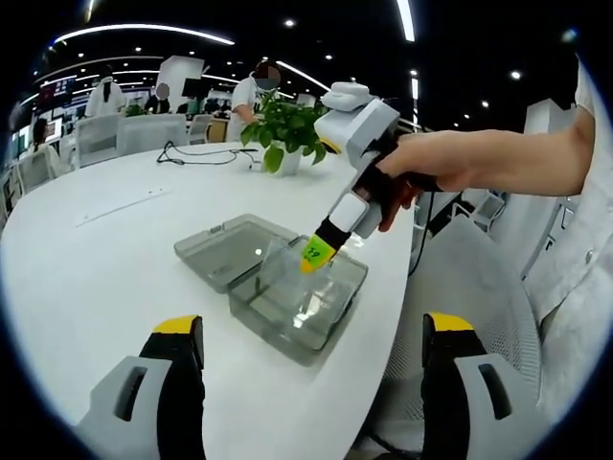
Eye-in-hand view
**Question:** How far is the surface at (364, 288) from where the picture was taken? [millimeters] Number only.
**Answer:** 302

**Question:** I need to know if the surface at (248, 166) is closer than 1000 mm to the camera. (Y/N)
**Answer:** Y.

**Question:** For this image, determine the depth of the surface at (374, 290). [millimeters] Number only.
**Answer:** 301

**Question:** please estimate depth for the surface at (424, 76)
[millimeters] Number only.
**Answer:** 2822

